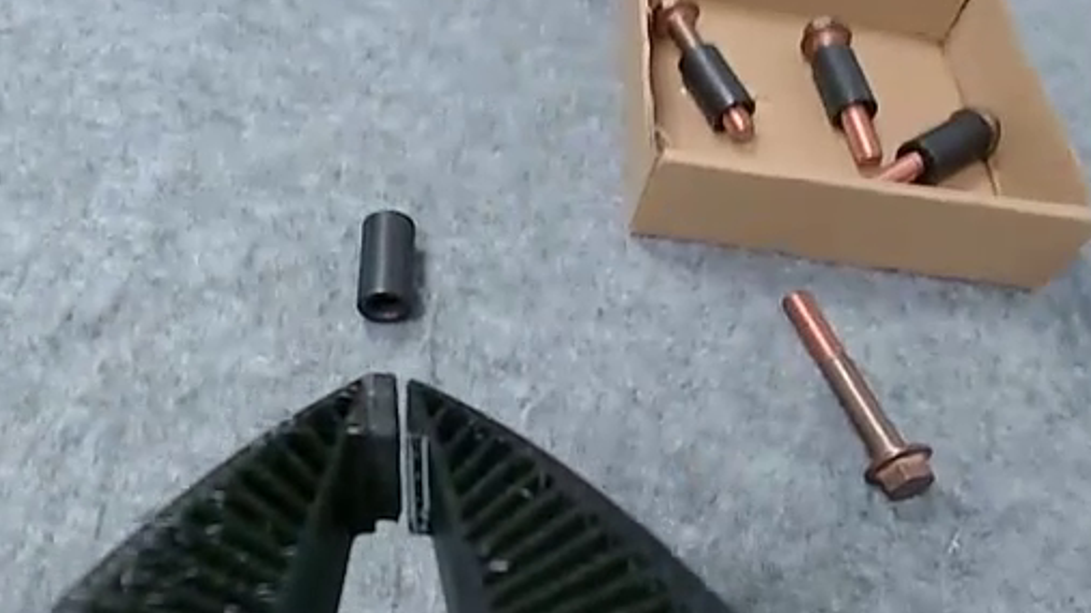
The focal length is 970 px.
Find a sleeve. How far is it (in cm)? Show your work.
Position in the image: (386, 263)
Opposite edges: (388, 209), (388, 321)
Apparent span = 321 − 209 = 112 px
Physical span ≈ 3.7 cm
Depth = focal length × physical span ÷ apparent span = 970 × 3.7 ÷ 112 = 32.0 cm
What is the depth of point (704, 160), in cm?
31.4
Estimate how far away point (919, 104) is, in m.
0.396
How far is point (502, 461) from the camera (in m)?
0.118
